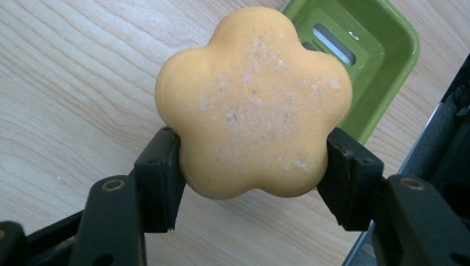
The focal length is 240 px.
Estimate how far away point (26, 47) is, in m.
0.145
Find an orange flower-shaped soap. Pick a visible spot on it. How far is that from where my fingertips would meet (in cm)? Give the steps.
Where the fingertips would meet: pixel (253, 146), depth ~ 11.2 cm
Orange flower-shaped soap: pixel (252, 104), depth ~ 7.0 cm
Ahead = object depth - fingertip depth = 7.0 - 11.2 = -4.2 cm
Right of the fingertips ~ -0.4 cm
Down from the fingertips ~ -1.5 cm
Distance = sqrt(ahead**2 + right**2 + down**2) = sqrt((-4.2)**2 + (-0.4)**2 + (-1.5)**2) = 4.5 cm
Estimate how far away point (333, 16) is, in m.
0.172
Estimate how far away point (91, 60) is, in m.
0.153
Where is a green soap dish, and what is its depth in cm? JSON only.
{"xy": [382, 71], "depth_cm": 17.0}
